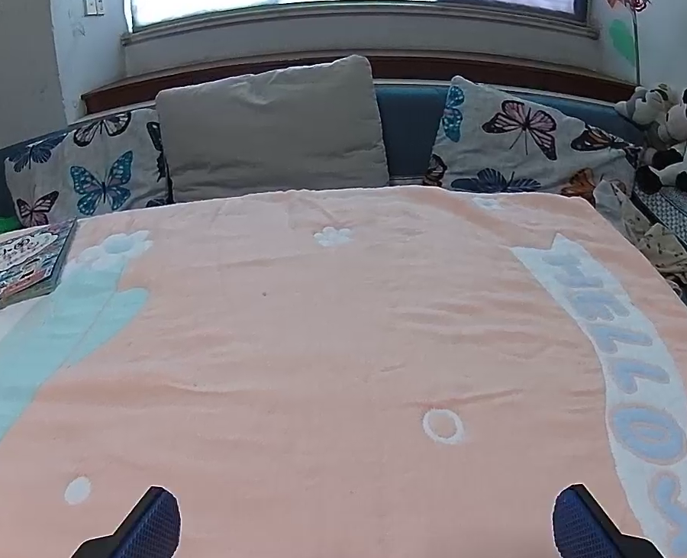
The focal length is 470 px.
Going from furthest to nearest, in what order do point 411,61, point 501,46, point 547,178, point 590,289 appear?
1. point 501,46
2. point 411,61
3. point 547,178
4. point 590,289

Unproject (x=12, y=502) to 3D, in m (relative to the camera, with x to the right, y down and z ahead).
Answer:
(-0.218, 0.132, 0.223)

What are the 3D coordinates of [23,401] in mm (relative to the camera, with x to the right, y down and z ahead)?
(-259, 85, 304)

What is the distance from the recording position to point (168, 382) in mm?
316

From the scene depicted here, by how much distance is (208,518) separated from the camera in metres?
0.220

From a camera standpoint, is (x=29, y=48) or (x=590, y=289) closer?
(x=590, y=289)

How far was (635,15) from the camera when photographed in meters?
1.199

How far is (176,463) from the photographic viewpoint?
254mm

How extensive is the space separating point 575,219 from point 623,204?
2.329 ft

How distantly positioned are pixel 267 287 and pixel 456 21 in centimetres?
180.4

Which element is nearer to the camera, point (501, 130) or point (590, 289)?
point (590, 289)

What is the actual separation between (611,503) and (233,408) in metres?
0.241

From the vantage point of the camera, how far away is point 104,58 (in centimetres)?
160.0

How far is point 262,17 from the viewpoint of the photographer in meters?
1.734

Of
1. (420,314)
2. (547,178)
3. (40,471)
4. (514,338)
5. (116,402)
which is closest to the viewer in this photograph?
(40,471)

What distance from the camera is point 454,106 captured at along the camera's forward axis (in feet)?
3.941

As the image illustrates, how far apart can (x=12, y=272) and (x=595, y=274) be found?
662 mm

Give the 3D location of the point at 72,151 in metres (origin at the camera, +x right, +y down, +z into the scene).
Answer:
(-0.773, -0.398, 1.167)

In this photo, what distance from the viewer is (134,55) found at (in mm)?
1778

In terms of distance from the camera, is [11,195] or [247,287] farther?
[11,195]

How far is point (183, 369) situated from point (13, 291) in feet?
0.930

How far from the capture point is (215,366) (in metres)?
0.329

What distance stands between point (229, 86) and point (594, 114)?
1.054m
